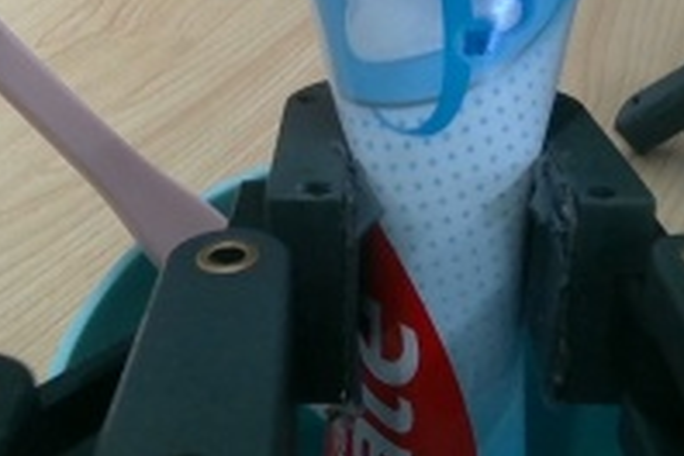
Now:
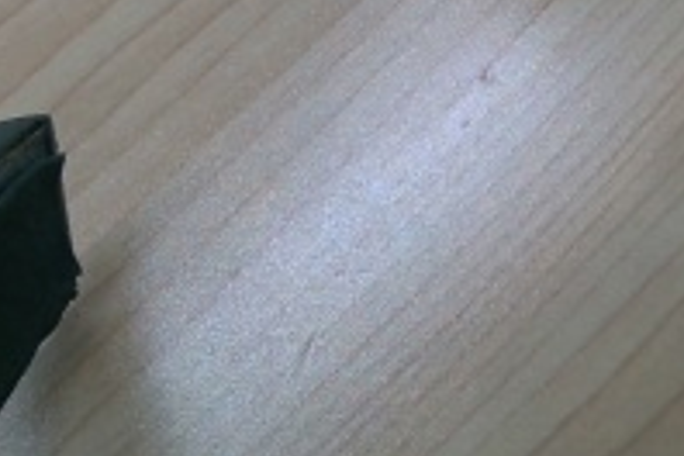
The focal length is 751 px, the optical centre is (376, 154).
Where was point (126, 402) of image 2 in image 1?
out of view
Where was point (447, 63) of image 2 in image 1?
out of view
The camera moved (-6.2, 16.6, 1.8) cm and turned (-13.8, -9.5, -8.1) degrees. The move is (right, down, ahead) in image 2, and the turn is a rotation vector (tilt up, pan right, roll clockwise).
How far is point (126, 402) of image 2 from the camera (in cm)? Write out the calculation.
Same point in image 1: out of view, so can't triangulate
Estimated depth ≈ 9.6 cm
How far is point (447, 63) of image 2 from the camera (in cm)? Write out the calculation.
Same point in image 1: out of view, so can't triangulate
Estimated depth ≈ 12.1 cm
